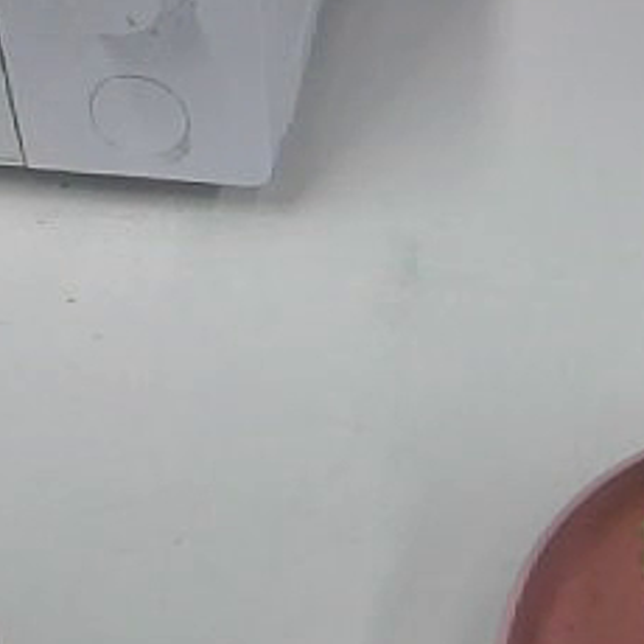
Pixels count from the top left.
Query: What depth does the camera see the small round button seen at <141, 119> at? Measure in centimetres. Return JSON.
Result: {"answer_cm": 49.5}
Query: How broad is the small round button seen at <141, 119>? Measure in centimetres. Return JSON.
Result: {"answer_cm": 3.5}
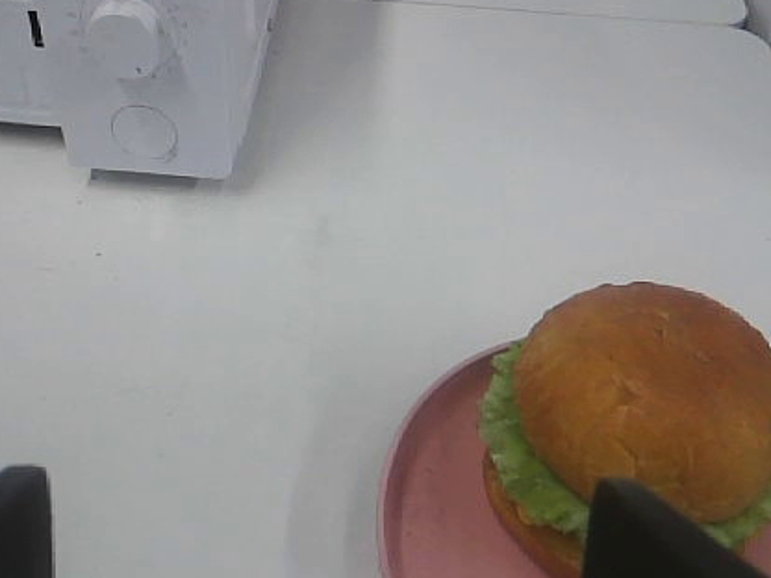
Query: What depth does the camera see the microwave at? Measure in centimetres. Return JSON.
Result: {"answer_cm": 43.2}
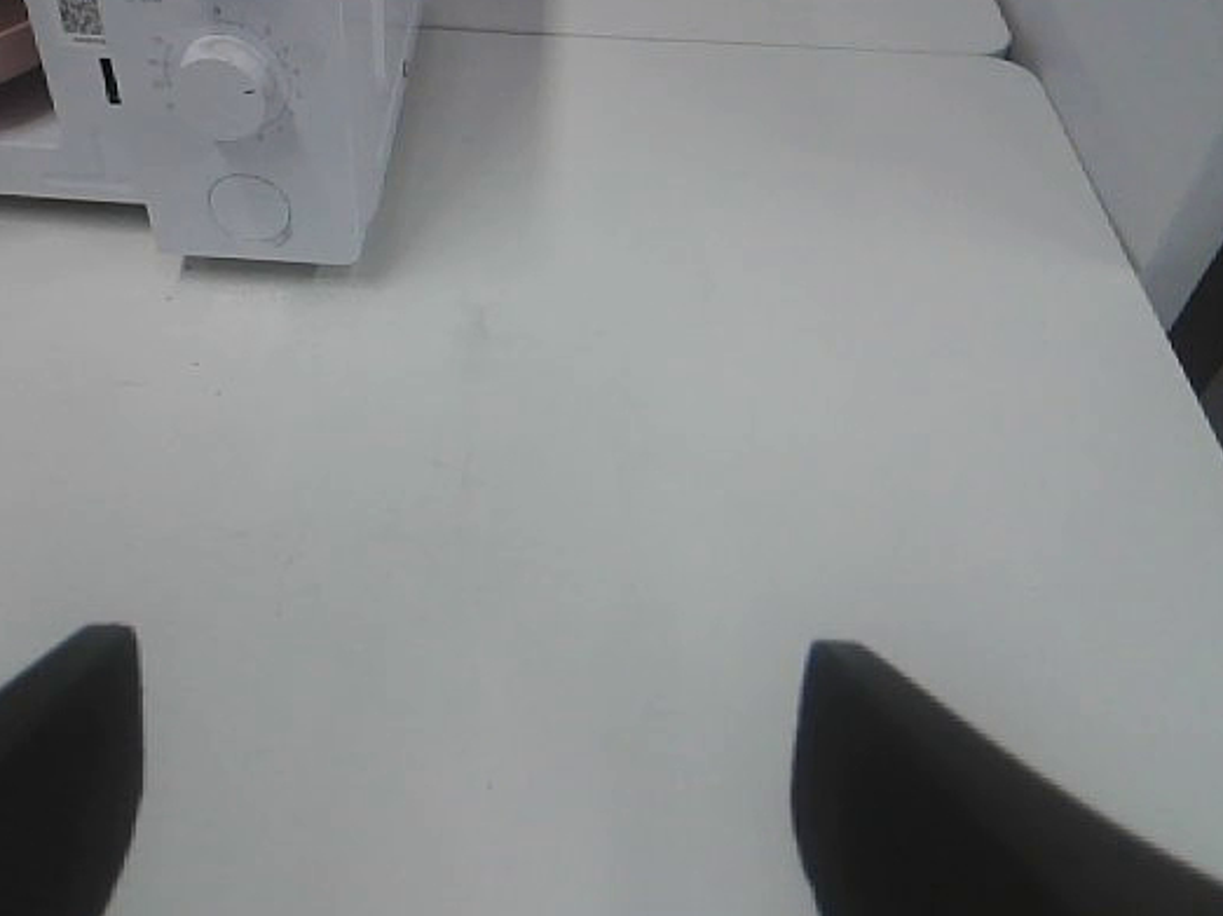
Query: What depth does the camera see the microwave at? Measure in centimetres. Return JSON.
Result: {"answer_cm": 43.4}
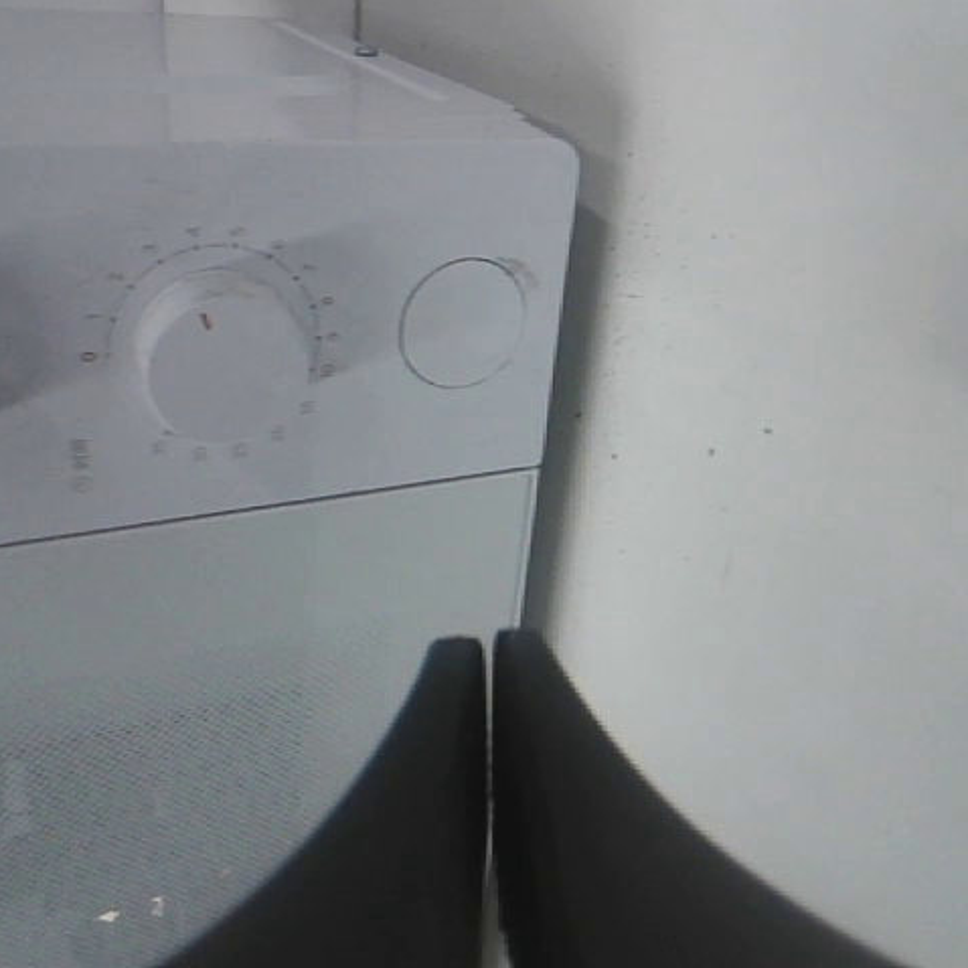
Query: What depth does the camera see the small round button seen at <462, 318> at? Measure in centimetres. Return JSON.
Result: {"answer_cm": 25.0}
